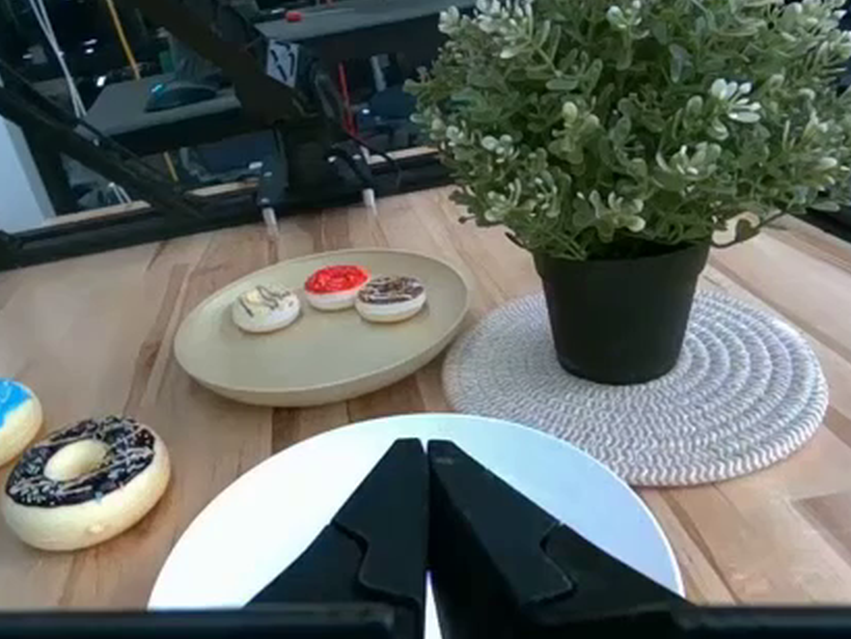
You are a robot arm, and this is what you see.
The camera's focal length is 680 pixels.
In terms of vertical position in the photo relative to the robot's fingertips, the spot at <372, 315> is further up.
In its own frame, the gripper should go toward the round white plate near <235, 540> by 0.07 meters left and 0.12 meters down.
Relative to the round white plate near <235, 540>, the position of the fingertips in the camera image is higher.
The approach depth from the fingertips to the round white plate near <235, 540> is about 0.15 meters.
